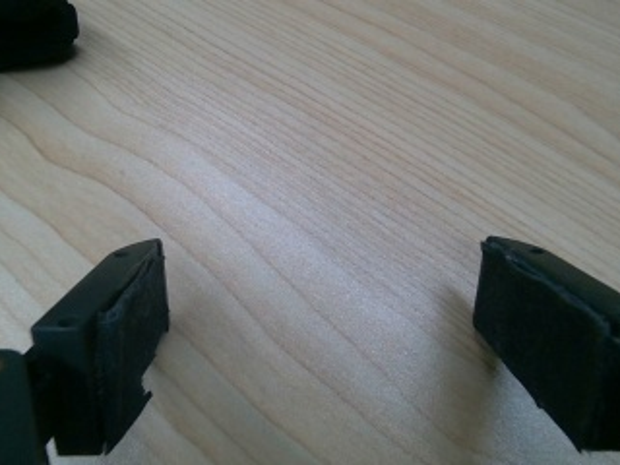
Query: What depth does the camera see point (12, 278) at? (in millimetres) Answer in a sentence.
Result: The camera is separated from point (12, 278) by 105 millimetres.
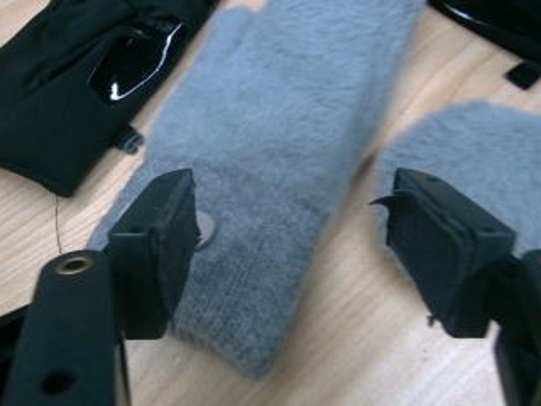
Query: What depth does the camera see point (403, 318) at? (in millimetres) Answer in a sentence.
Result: The camera is separated from point (403, 318) by 142 millimetres.
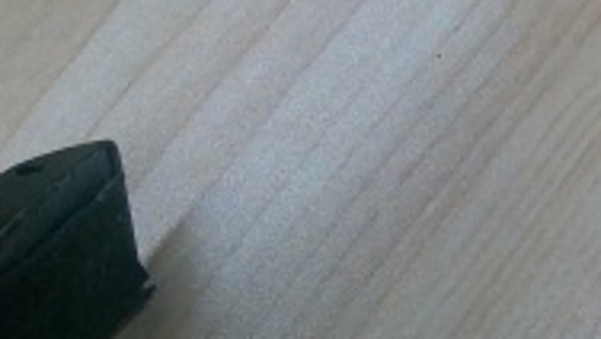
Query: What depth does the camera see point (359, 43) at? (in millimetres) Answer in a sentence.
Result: The camera is separated from point (359, 43) by 110 millimetres.
